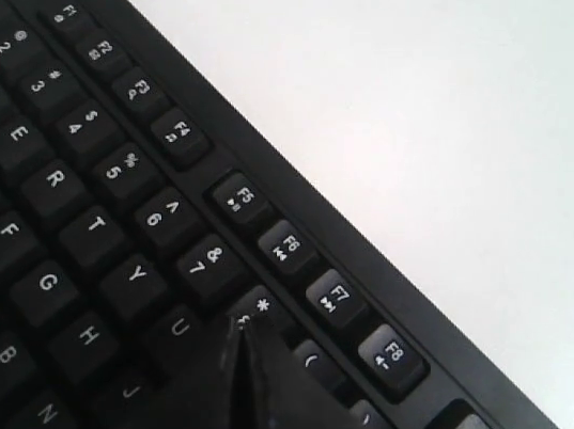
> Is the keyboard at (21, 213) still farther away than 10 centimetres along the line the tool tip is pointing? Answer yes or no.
No.
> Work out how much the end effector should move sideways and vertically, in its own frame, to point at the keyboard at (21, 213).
Left 6.1 centimetres; up 2.6 centimetres.
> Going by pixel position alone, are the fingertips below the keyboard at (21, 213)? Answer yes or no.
Yes.
